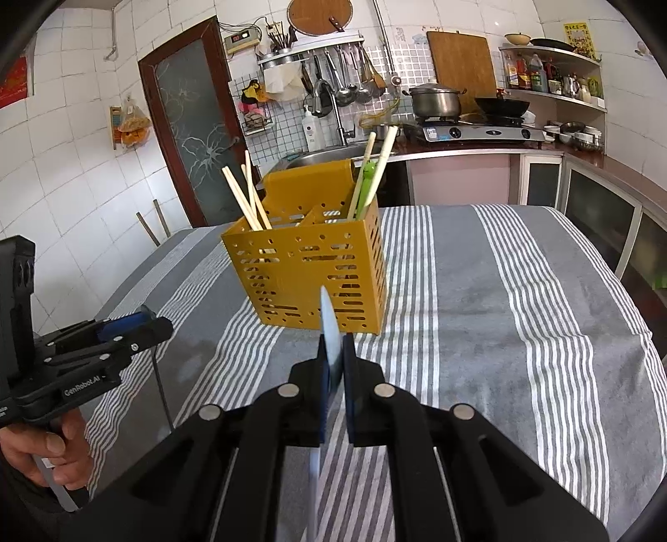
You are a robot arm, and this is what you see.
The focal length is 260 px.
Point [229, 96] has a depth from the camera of 46.7 inches.
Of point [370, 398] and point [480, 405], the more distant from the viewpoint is point [480, 405].
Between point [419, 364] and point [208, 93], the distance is 69.2 inches.
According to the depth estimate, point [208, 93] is 45.7 inches from the camera.
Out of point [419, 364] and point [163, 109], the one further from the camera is point [163, 109].
